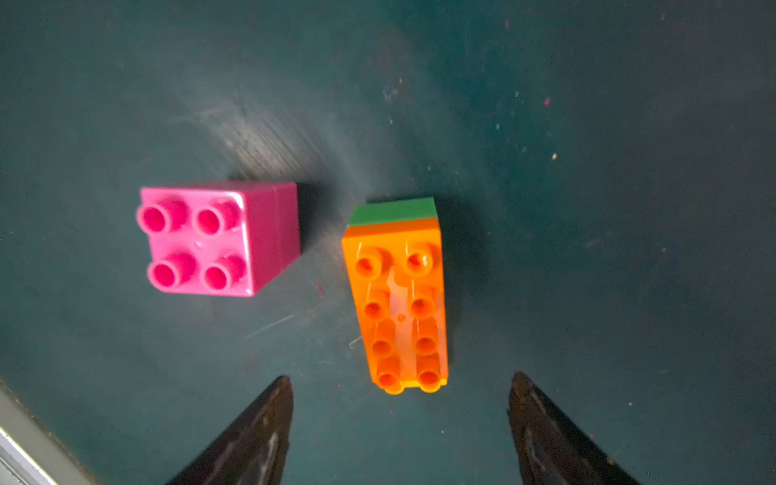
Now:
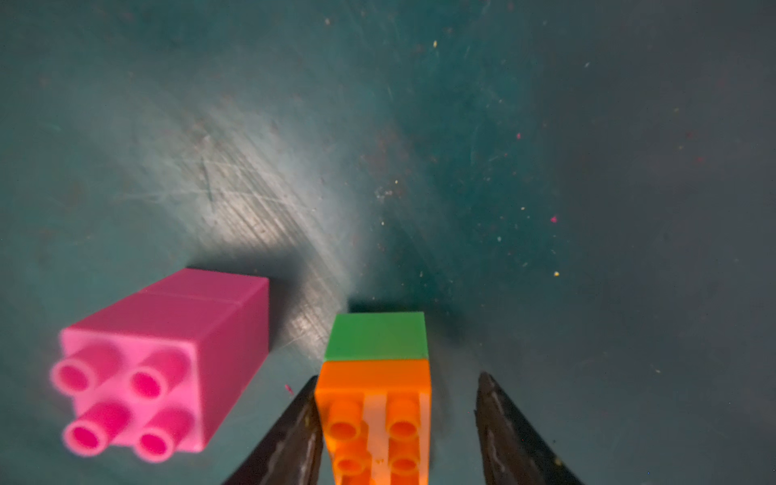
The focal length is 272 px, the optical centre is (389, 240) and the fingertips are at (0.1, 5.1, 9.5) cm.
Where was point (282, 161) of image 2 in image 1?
[301, 72]
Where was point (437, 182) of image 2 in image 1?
[437, 77]
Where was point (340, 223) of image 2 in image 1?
[354, 125]
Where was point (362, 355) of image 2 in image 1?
[379, 218]
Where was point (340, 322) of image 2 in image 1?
[360, 207]
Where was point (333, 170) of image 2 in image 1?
[344, 76]
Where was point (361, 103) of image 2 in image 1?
[364, 11]
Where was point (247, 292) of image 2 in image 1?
[280, 185]
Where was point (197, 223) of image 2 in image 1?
[234, 138]
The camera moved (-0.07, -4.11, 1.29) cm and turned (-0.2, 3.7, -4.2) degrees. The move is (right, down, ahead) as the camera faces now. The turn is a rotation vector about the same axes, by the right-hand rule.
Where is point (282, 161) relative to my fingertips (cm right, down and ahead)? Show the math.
Match in image 1: (301, 72)
Lens distortion: small, but non-square pixels can throw off triangulation
Depth ~ 9.6 cm
Right of the camera ~ -3.8 cm
Down from the camera ~ -2.6 cm
From the fingertips = (right, down, depth) - fingertips = (-3.8, -2.6, 9.6) - (0.1, 5.1, 9.5) = (-3.9, -7.7, 0.1) cm
Between the fingers? no
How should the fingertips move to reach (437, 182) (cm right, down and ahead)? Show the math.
Match in image 1: (437, 77)
Lens distortion: small
Without the rotation = (437, 77) rotated by (0.2, -3.7, 4.2) degrees = (431, 81)
Parallax in y = 81 - 182 = -101 px
Pixels from centre = 81 - 240 = -159 px
Depth = (focal length * move down - pixels from centre * move ahead) / parallax = (272 * (-4.11) - (-159) * 1.29) / (-101) = (-1117.92 - (-205.11)) / (-101) = -912.81 / (-101) = 9.0 cm
Right of the camera = (x - centre x) * depth / focal length = (437 - 389) * 9.0 / 272 = 1.6 cm
Down from the camera = (y - centre y) * depth / focal length = (182 - 240) * 9.0 / 272 = -1.9 cm
From the fingertips = (right, down, depth) - fingertips = (1.6, -1.9, 9.0) - (0.1, 5.1, 9.5) = (1.5, -7.0, -0.5) cm
Between the fingers? no
